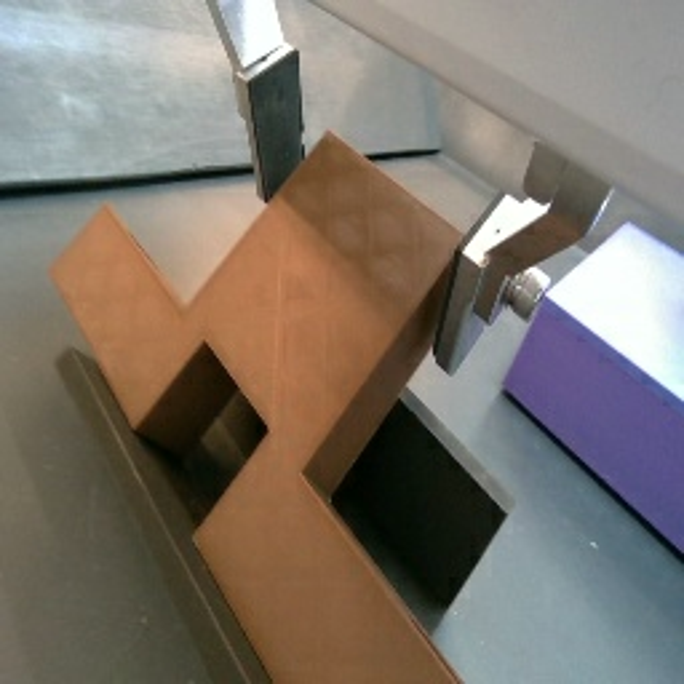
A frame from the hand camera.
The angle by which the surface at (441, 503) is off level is 89°.
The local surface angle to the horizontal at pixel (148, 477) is 51°.
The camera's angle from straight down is 55°.
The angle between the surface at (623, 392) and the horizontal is 90°.
